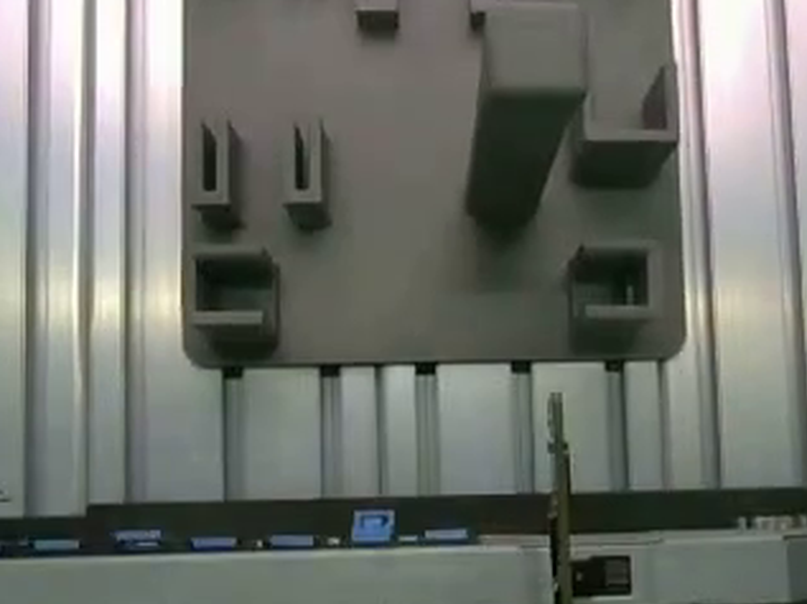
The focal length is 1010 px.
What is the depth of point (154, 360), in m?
0.414
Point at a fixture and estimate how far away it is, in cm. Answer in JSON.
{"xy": [428, 108], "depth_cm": 42.4}
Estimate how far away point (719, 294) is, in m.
0.434
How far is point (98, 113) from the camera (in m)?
0.421
